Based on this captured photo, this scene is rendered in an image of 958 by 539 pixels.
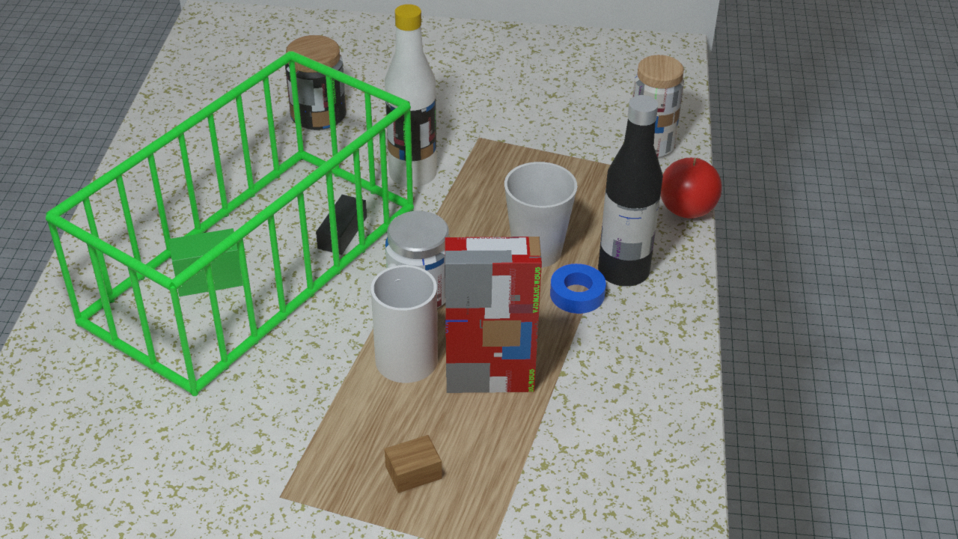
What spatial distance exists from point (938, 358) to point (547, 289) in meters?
1.40

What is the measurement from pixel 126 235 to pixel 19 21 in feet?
7.21

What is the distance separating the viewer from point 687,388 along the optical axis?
134.0cm

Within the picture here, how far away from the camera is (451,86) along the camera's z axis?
174.3 cm

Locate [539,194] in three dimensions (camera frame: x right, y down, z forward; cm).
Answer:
(7.0, -8.7, 147.9)

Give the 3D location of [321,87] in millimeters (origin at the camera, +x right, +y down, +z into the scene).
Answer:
(-199, -229, 1617)

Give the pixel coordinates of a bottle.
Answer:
(420, 93)

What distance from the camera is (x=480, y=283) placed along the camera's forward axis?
122.5 cm

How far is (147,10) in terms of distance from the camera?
3.49 metres

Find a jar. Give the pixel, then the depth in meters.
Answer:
(316, 82), 1.610 meters

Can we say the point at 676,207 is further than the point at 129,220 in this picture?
Yes

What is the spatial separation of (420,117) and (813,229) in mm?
1565

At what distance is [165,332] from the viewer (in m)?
1.39

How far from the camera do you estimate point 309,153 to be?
1.61 metres

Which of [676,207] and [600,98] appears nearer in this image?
[676,207]

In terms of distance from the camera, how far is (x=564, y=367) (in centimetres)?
136.0

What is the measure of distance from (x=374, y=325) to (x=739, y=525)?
116.8 centimetres

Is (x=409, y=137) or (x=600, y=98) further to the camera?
(x=600, y=98)

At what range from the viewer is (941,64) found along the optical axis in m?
3.34
